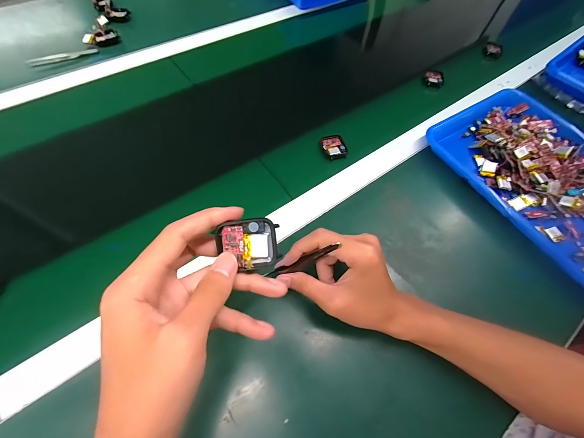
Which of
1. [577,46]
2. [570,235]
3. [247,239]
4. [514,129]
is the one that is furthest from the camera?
[577,46]

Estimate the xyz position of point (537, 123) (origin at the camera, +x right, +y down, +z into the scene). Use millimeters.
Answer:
(402, -157, 447)

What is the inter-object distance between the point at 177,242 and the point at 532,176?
0.50 metres

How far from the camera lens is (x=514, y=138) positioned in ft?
1.44

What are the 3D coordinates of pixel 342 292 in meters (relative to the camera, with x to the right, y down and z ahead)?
(0.048, 0.071, 0.262)

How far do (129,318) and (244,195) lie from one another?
27.7 centimetres

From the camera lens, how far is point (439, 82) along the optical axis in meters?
0.54

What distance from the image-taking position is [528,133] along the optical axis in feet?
1.49

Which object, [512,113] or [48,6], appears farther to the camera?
[48,6]

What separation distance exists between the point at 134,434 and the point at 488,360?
0.30 m

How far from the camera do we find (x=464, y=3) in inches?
39.45

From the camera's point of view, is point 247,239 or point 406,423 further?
point 406,423

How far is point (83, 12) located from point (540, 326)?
107.8 cm

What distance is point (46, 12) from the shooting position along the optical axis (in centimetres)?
57.7

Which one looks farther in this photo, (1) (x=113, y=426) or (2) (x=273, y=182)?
(2) (x=273, y=182)

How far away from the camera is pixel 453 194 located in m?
0.42

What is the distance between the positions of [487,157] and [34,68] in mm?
790

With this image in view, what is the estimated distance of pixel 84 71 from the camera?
489 millimetres

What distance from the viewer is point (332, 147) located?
43.9 centimetres

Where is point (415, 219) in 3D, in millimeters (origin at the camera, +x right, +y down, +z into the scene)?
(178, 0, 393)

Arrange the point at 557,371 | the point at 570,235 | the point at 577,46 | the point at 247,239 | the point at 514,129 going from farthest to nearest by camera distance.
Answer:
the point at 577,46
the point at 514,129
the point at 570,235
the point at 557,371
the point at 247,239

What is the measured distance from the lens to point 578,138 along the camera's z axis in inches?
17.88

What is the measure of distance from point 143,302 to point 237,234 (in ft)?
0.24
